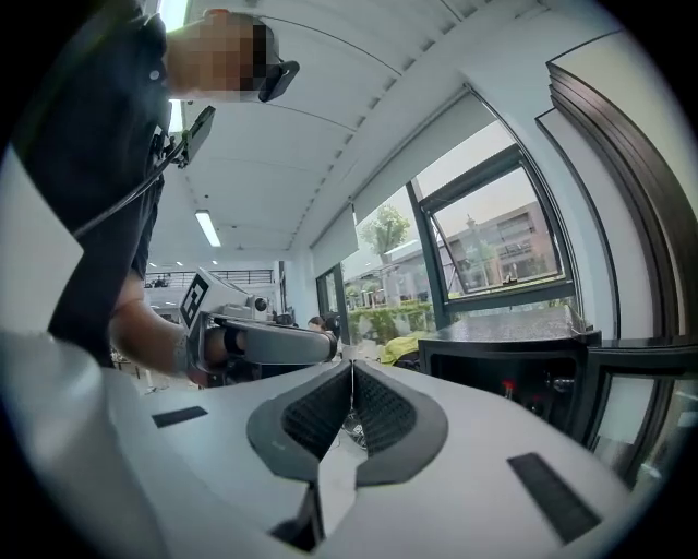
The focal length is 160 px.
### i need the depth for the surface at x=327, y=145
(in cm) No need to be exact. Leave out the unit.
154

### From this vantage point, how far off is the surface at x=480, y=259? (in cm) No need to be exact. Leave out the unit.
102

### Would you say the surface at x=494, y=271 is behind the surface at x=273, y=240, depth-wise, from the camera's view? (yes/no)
no

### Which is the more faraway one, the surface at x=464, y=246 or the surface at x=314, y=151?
surface at x=314, y=151

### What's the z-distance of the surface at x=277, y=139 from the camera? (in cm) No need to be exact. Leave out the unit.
133

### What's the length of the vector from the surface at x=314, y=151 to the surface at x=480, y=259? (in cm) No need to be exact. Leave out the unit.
198

